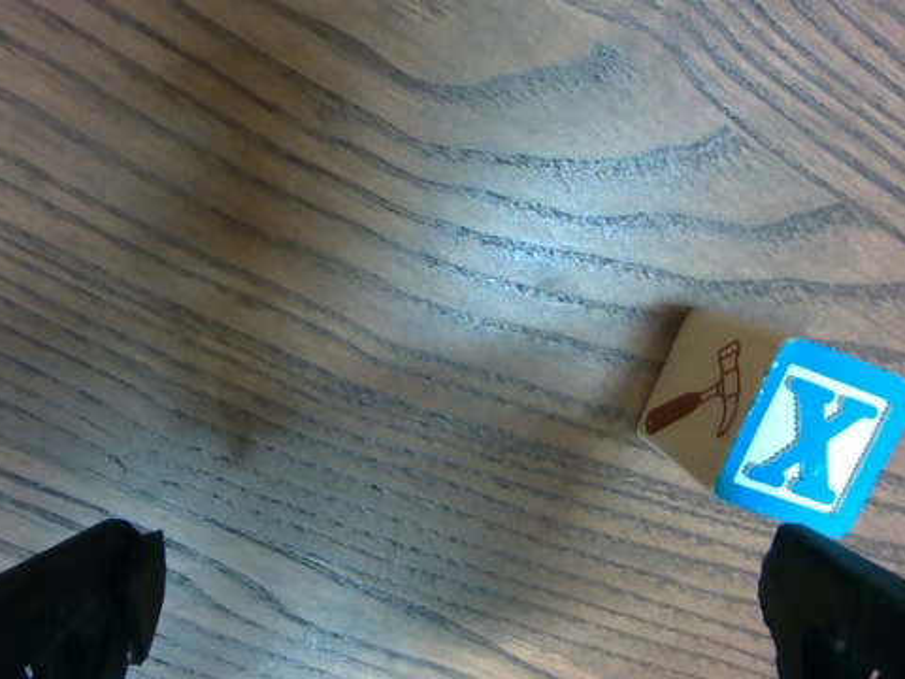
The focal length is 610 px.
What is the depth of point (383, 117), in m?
0.12
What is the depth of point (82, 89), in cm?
10.8
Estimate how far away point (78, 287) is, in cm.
11.5
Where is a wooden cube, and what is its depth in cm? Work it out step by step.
Position in the image: (773, 415)
Opposite edges: (740, 503), (807, 341)
Span in the image = √((807 - 740)² + (503 - 341)²) = 175 px
Actual span ≈ 3.0 cm
Depth = focal length × actual span / span in the image = 610 × 3.0 / 175 = 10.5 cm
